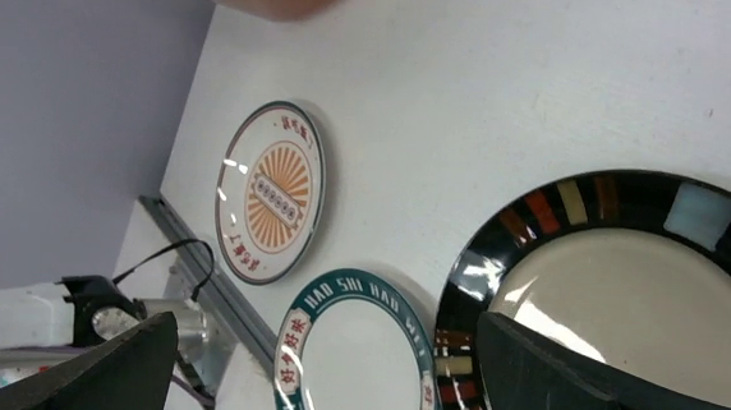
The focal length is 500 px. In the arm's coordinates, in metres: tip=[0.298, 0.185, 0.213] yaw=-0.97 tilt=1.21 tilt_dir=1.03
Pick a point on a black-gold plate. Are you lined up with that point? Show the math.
Black-gold plate: pixel (680, 210)
Going straight down, the gripper lands at: (603, 327)
Error right in the image ≈ 0.050 m
Error up in the image ≈ 0.058 m
Image right, in the arm's axes = (cos(yaw), sin(yaw)) = (cos(-0.97), sin(-0.97)) = (0.565, -0.825)
Image up, in the arm's axes = (-sin(yaw), cos(yaw)) = (0.825, 0.565)
Move = error right * image right + error up * image up = 0.050 * (0.565, -0.825) + 0.058 * (0.825, 0.565) = (0.076, -0.008) m
Goal = tip + move = (0.298, 0.185) + (0.076, -0.008) = (0.374, 0.177) m
Distance to move = sqrt(0.076^2 + (-0.008)^2) = 0.076 m
Lined up (within 0.02 m)? 0.076 >= 0.02, so no
